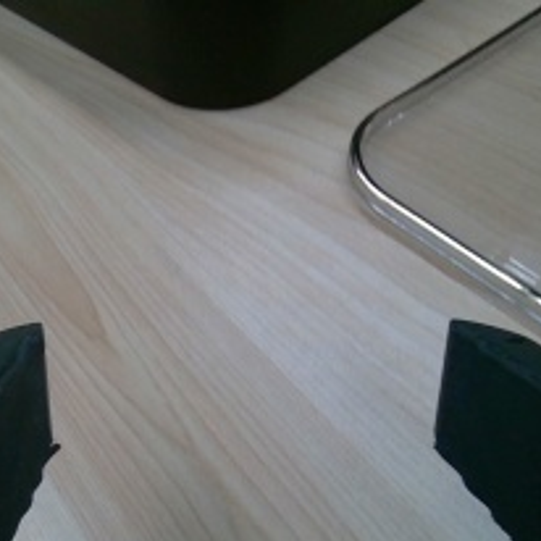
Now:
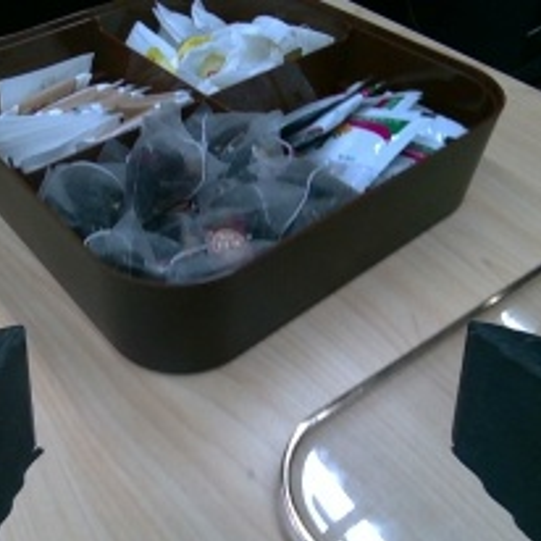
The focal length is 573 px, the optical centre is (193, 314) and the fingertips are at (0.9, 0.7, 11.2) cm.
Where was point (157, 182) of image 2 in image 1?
out of view
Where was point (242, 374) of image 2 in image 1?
[297, 101]
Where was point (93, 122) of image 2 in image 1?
out of view
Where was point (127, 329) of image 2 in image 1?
[174, 72]
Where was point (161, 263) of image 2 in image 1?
out of view
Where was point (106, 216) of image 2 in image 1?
out of view
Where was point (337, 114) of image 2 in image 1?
out of view
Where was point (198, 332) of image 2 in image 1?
[251, 52]
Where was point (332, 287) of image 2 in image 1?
[377, 24]
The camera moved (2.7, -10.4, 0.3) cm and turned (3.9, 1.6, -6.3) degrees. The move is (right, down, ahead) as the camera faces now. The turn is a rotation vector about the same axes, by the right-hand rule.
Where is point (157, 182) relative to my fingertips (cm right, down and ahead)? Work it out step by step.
Match in image 1: out of view, so can't triangulate
Depth by eye ≈ 28.1 cm
Right of the camera = (x - centre x) · depth / focal length = (157 - 193) · 28.1 / 573 = -1.8 cm
Down from the camera = (y - centre y) · depth / focal length = (182 - 314) · 28.1 / 573 = -6.5 cm
From the fingertips = (right, down, depth) - fingertips = (-1.8, -6.5, 28.1) - (0.9, 0.7, 11.2) = (-2.7, -7.2, 16.9) cm
Between the fingers? no
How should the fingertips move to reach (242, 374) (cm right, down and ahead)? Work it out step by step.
Match in image 1: (297, 101)
Lens distortion: small
Corrected for the turn = (297, 101) rotated by (-3.9, -1.6, 6.3) degrees = (298, 157)
Parallax in y = 157 - 374 = -217 px
Pixels from centre = 157 - 314 = -157 px
Depth = (focal length · move down - pixels from centre · move ahead) / parallax = (573 · (-10.4) - (-157) · 0.3) / (-217) = (-5959.2 - (-47.1)) / (-217) = -5912.1 / (-217) = 27.2 cm
Right of the camera = (x - centre x) · depth / focal length = (242 - 193) · 27.2 / 573 = 2.3 cm
Down from the camera = (y - centre y) · depth / focal length = (374 - 314) · 27.2 / 573 = 2.8 cm
From the fingertips = (right, down, depth) - fingertips = (2.3, 2.8, 27.2) - (0.9, 0.7, 11.2) = (1.4, 2.1, 16.0) cm
Between the fingers? no
